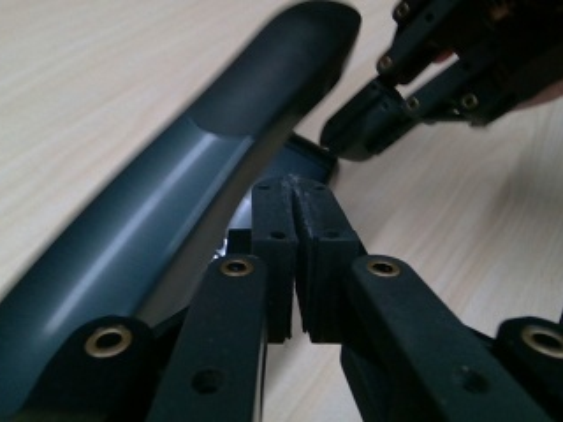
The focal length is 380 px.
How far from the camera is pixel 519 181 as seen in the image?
25.7 centimetres

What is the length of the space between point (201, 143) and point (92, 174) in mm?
132

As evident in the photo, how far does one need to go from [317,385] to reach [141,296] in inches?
3.88

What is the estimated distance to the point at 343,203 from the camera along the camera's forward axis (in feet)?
0.746

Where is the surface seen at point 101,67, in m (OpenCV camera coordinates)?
(-0.134, -0.107, 0.274)

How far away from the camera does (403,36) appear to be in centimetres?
16.9

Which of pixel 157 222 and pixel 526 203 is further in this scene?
pixel 526 203

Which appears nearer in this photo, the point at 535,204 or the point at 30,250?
the point at 30,250

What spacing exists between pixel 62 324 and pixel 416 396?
0.085m

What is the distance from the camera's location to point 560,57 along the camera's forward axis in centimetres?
12.9

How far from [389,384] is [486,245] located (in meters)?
0.192

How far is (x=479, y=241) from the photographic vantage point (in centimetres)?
22.4

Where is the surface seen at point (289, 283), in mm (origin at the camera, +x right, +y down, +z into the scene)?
(2, 15, 81)

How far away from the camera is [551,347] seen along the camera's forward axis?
0.057 meters

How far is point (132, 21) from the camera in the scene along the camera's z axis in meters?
0.315

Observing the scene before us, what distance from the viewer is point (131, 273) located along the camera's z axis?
102mm

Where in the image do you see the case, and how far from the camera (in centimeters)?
[153,238], 10.6 centimeters

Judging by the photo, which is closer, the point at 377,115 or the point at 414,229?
the point at 377,115
